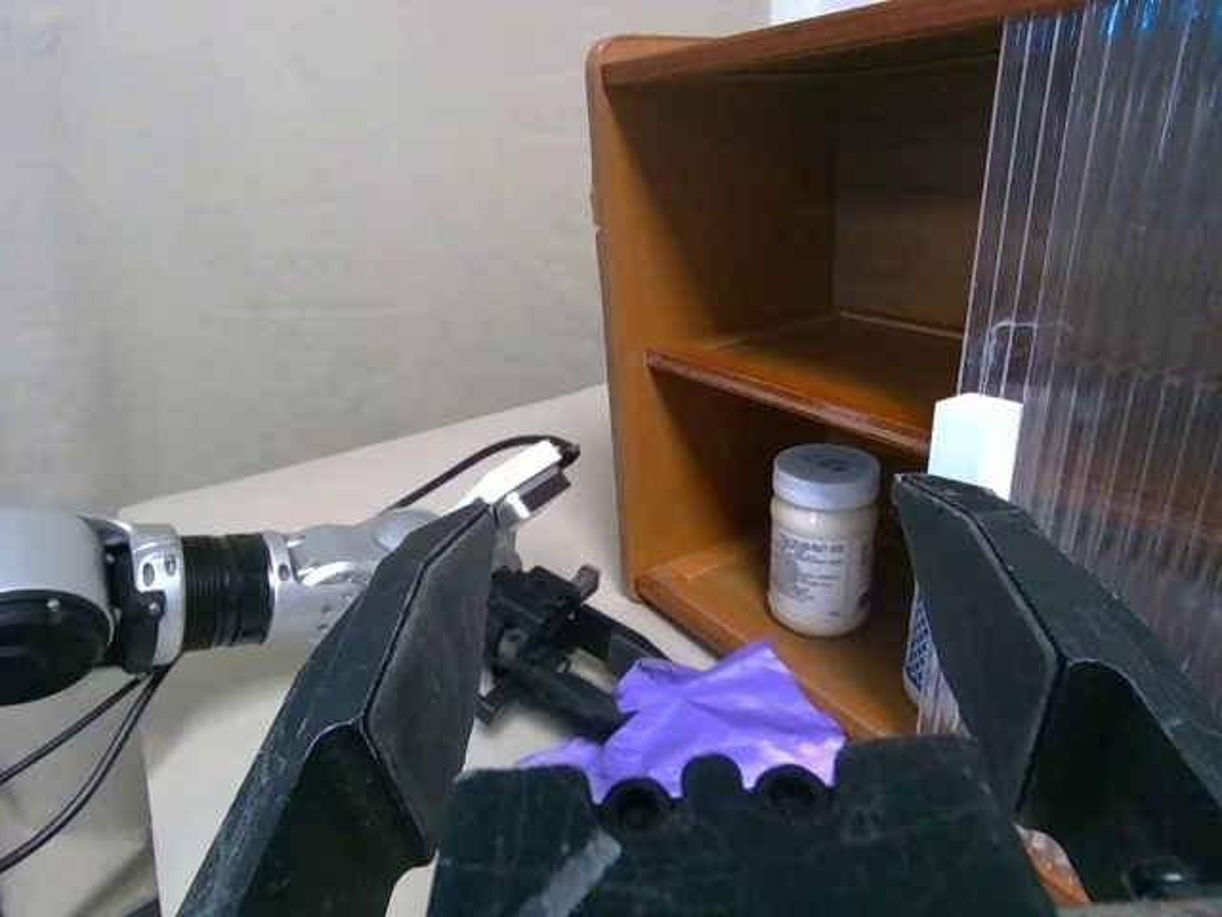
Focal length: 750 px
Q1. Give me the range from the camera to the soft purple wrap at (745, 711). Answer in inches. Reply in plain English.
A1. From where the picture was taken, the soft purple wrap at (745, 711) is about 11.3 in away.

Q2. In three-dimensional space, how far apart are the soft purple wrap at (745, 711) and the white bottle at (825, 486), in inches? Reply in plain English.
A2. The soft purple wrap at (745, 711) and the white bottle at (825, 486) are 5.9 in apart.

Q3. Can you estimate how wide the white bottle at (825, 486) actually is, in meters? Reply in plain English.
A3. The breadth of the white bottle at (825, 486) is about 0.053 m.

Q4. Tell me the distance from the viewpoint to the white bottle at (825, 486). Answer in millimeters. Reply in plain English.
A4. The range from the camera to the white bottle at (825, 486) is 394 mm.

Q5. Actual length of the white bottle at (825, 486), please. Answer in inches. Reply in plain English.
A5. The longest measurement of the white bottle at (825, 486) is around 4.2 in.

